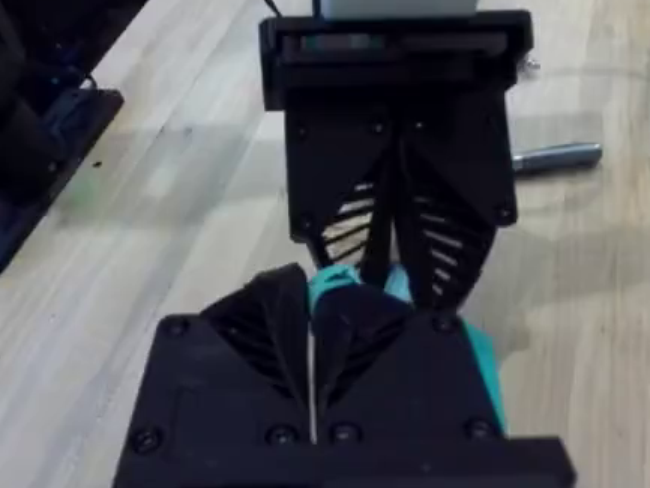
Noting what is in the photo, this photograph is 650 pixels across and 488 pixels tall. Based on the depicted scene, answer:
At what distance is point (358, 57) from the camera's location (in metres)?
0.196

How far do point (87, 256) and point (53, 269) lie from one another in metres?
0.029

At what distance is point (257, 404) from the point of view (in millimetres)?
119

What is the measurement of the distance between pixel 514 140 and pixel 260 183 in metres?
0.175

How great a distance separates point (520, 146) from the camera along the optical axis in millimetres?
359

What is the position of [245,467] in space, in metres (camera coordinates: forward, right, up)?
(0.099, -0.014, -0.041)

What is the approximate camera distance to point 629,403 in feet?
0.842

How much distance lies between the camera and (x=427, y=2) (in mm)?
190

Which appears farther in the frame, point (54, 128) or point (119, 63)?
point (119, 63)

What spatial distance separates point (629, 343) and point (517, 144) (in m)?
0.145

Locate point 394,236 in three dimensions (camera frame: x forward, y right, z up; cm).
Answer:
(23.0, 2.9, 0.3)

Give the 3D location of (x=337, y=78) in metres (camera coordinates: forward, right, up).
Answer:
(0.198, 0.004, 0.060)

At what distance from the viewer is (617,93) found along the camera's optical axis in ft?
1.197

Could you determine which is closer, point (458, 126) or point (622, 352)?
point (458, 126)

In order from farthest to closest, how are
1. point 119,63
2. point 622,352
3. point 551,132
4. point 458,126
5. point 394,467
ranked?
point 119,63
point 551,132
point 622,352
point 458,126
point 394,467

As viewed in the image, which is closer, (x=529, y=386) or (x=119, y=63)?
(x=529, y=386)

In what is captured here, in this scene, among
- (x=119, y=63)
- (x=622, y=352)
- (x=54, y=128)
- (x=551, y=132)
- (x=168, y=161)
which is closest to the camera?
(x=622, y=352)

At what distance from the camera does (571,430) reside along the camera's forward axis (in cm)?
25.6

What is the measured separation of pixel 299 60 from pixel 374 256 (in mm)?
79

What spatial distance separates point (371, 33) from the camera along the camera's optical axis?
199 millimetres

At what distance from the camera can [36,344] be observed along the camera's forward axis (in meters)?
0.362

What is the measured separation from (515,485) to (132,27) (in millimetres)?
604

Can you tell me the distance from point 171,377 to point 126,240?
0.295m
